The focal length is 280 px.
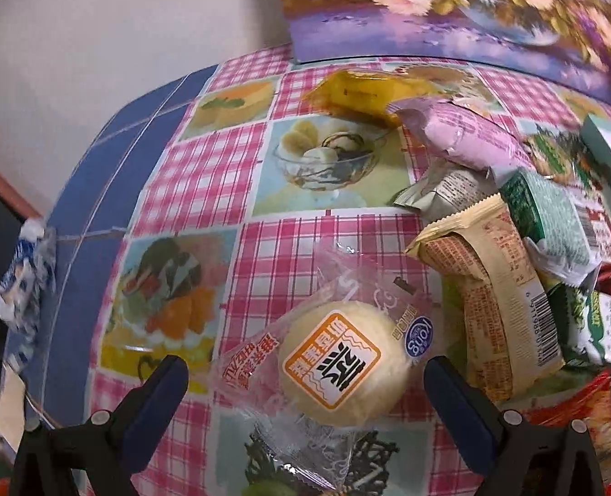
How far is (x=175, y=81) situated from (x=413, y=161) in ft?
1.647

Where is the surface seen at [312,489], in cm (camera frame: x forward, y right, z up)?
(10.3, 0.4, -12.2)

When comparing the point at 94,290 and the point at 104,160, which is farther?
the point at 104,160

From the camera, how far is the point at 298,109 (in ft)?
0.858

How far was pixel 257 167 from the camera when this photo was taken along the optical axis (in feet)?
0.749

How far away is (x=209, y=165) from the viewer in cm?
24.8

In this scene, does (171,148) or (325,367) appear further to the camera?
(171,148)

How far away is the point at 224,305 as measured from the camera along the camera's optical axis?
0.170 m

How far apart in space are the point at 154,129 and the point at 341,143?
0.951ft

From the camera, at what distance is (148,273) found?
0.201m

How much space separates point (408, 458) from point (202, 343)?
0.453 feet

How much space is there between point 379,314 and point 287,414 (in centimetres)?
7.6

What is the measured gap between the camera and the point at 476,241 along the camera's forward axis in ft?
0.340

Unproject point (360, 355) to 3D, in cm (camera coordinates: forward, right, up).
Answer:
(9.6, 2.0, -3.9)

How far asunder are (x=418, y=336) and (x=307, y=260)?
3.42 inches

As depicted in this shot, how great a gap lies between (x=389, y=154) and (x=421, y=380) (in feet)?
0.534

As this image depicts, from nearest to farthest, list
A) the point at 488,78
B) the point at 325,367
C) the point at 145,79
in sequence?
the point at 325,367 → the point at 488,78 → the point at 145,79

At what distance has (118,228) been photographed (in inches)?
9.58

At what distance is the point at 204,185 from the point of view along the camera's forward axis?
235 mm

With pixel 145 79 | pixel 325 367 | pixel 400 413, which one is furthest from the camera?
pixel 145 79

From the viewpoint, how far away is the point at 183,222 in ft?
0.718

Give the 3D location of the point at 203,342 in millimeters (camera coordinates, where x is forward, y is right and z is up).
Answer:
(160, -64, -58)

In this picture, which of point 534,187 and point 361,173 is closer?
point 534,187
